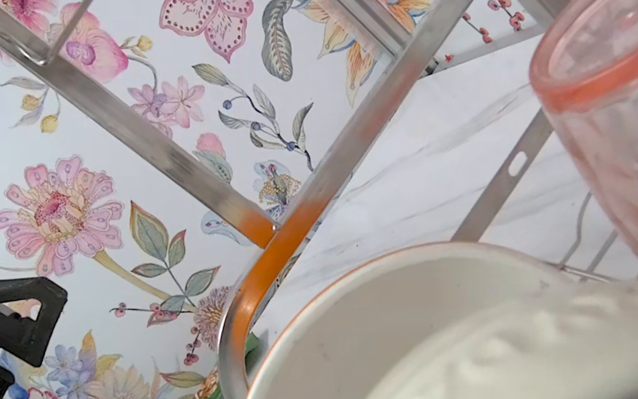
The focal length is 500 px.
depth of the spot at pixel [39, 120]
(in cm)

64.6cm

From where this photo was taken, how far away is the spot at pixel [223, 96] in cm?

71.0cm

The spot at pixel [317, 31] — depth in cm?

74.1cm

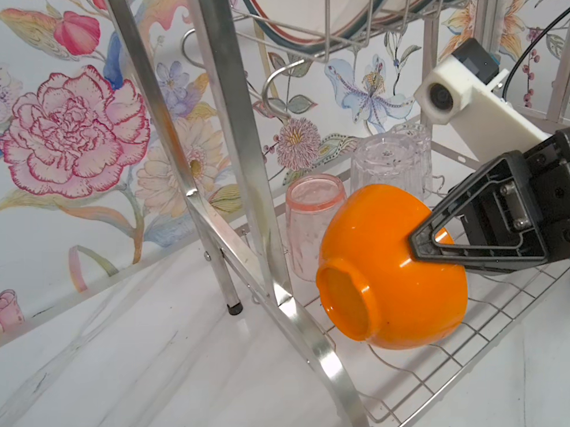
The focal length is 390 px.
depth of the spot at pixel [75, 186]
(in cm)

50.5cm

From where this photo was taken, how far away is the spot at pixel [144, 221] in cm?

56.6cm

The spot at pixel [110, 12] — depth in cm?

27.9cm

